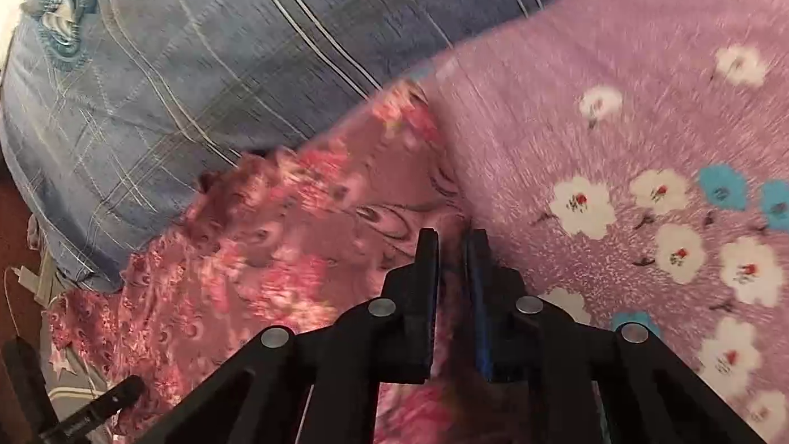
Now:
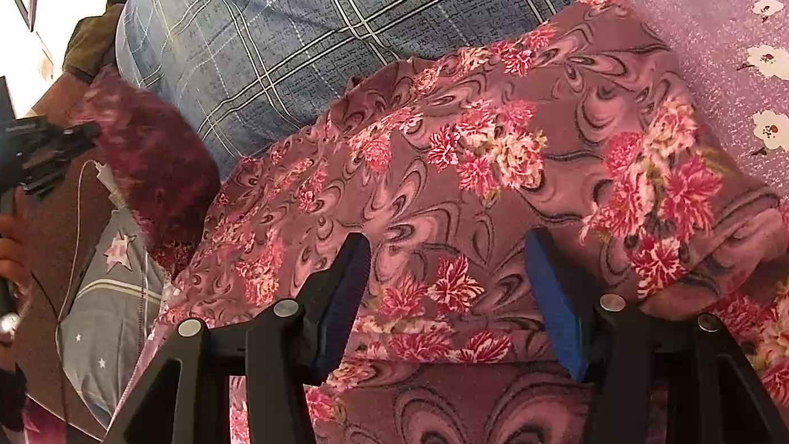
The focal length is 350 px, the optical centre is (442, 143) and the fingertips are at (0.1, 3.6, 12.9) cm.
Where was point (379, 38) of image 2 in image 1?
[210, 138]
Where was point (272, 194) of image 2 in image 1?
[162, 302]
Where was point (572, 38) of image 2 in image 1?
[360, 177]
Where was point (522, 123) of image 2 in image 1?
[310, 290]
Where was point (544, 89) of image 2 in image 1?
[333, 244]
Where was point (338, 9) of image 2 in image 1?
[168, 112]
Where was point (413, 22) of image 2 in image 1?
[237, 117]
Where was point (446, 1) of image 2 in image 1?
[262, 93]
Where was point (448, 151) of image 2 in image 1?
[262, 307]
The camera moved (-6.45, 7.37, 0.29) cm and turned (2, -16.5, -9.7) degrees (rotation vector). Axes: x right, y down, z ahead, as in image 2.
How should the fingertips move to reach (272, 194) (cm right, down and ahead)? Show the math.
Same point in image 1: (162, 302)
Lens distortion: too large to triangulate
Depth ≈ 27.9 cm
Right of the camera ≈ -14.9 cm
Down from the camera ≈ 4.6 cm
From the fingertips = (right, down, depth) - fingertips = (-14.9, 4.6, 27.9) - (0.1, 3.6, 12.9) = (-15.0, 1.0, 15.0) cm
Between the fingers? no
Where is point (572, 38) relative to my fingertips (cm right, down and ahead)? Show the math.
Same point in image 1: (360, 177)
Lens distortion: small
Without the rotation = (360, 177) rotated by (-2, 16.5, 9.7) degrees = (456, 183)
Disparity in y = 183 - 38 = 145 px
Pixels from centre = 183 - 143 = 40 px
Depth = (focal length · move down - pixels from centre · move ahead) / disparity = (350 · 7.37 - 40 · 0.29) / 145 = (2579.5 - 11.6) / 145 = 2567.9 / 145 = 17.7 cm
Right of the camera ≈ 7.2 cm
Down from the camera ≈ -5.7 cm
From the fingertips = (right, down, depth) - fingertips = (7.2, -5.7, 17.7) - (0.1, 3.6, 12.9) = (7.1, -9.3, 4.8) cm
Between the fingers? no
